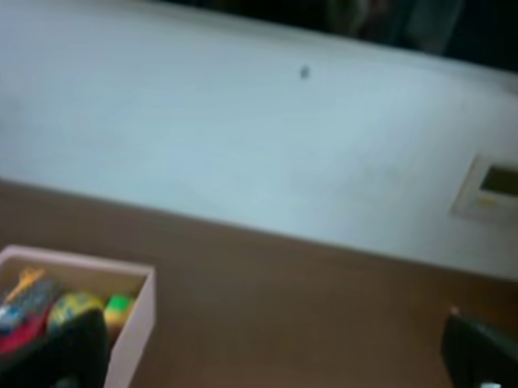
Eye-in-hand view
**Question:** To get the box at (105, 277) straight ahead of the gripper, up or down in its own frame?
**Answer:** down

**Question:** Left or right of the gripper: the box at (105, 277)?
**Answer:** left

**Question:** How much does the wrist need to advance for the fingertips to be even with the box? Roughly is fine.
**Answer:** roughly 31 cm

